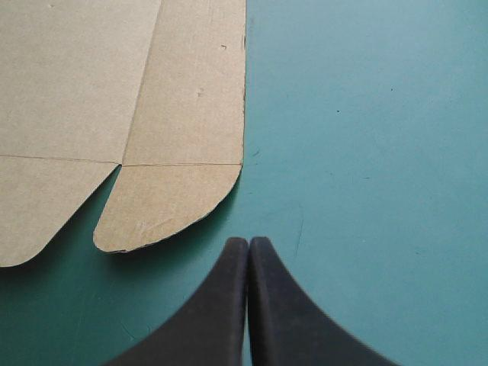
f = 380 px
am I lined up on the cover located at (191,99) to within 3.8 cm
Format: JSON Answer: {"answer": false}
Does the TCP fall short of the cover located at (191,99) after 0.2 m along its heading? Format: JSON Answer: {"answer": true}
